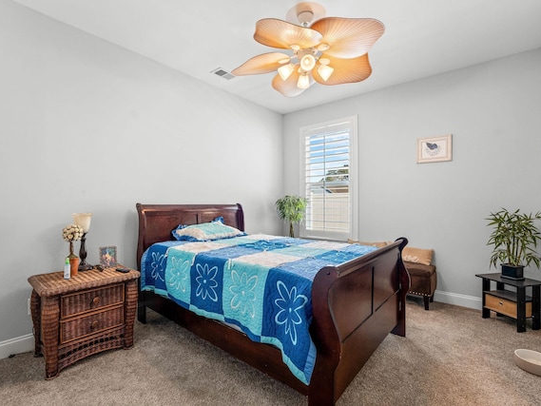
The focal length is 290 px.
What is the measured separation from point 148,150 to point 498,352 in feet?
13.0

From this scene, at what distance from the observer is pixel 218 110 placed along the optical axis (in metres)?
4.21

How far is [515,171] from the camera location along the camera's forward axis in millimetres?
3341

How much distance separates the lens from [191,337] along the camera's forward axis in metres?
2.68

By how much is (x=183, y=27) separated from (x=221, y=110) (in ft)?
4.98

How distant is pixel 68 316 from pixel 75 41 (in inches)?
101

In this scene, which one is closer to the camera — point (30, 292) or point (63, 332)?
point (63, 332)

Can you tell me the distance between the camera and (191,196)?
386cm

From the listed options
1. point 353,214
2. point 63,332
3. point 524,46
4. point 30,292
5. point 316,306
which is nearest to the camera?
point 316,306

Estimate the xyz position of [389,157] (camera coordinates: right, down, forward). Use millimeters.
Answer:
(1720, -663, 4231)

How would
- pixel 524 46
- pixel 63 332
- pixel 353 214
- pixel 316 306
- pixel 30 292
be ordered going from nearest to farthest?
pixel 316 306 < pixel 63 332 < pixel 30 292 < pixel 524 46 < pixel 353 214

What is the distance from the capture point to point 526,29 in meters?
2.87

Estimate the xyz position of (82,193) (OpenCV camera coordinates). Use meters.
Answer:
(-1.88, -0.09, 2.80)

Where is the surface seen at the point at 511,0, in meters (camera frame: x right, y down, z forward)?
(2.00, -1.69, 2.46)

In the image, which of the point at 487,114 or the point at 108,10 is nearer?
the point at 108,10

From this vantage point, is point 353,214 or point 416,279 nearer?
point 416,279

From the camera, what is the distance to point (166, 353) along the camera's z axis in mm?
2387

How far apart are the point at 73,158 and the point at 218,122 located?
2.02m

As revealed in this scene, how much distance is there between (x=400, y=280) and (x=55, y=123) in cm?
357

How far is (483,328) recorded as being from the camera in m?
2.95

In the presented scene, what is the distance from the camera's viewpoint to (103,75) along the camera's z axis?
2975 mm

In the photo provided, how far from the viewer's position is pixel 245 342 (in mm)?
2001

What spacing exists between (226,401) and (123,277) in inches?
50.9
